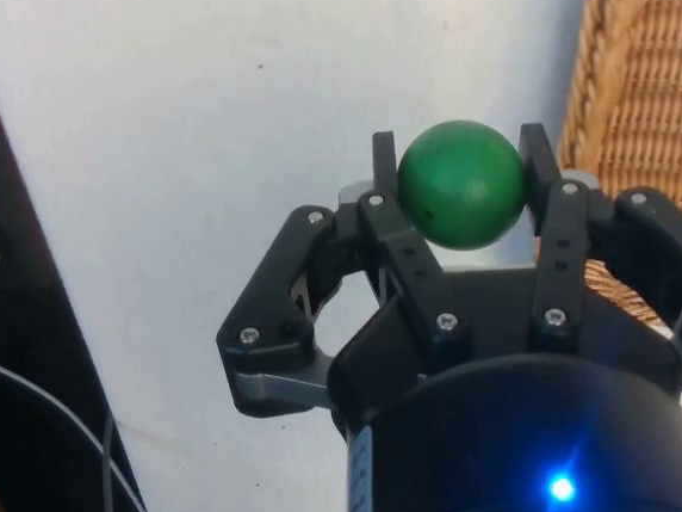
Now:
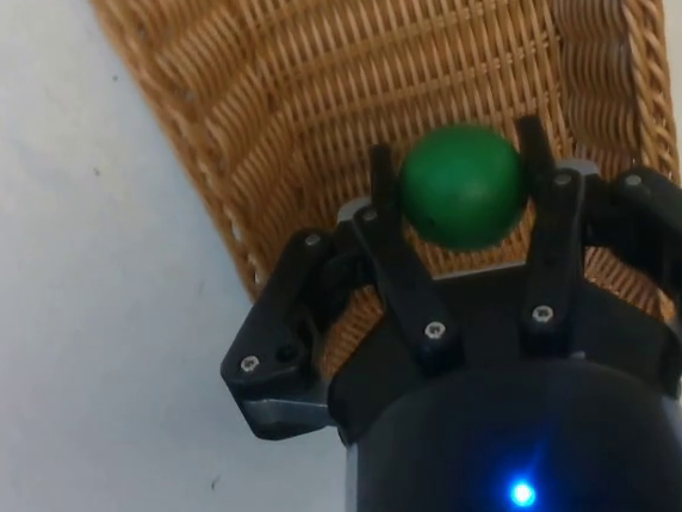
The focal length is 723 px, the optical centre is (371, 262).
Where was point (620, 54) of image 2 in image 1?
out of view
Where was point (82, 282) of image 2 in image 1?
[369, 117]
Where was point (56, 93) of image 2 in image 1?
out of view
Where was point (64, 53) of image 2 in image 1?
out of view
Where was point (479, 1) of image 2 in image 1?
out of view
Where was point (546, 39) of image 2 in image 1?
out of view
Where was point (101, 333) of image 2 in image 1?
[354, 169]
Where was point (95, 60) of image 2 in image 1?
out of view
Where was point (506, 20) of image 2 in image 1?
out of view
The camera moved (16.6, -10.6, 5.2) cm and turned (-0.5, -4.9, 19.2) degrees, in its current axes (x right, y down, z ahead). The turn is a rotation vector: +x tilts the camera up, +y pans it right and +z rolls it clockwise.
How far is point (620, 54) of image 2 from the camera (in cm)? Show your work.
Match in image 1: out of view, so can't triangulate
Depth ≈ 28.1 cm
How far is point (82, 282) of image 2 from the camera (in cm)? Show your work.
Match in image 1: (369, 117)
Lens distortion: small
With the camera's turn undone = (369, 117) rotated by (0.5, 4.9, -19.2) degrees = (381, 109)
Parallax in x = 381 - 82 = 299 px
Pixels from centre = 381 - 371 = 10 px
Depth = (focal length * move right - pixels from centre * move ahead) / parallax = (723 * 16.6 - 10 * 5.2) / 299 = (12001.8 - 52) / 299 = 11949.8 / 299 = 40.0 cm
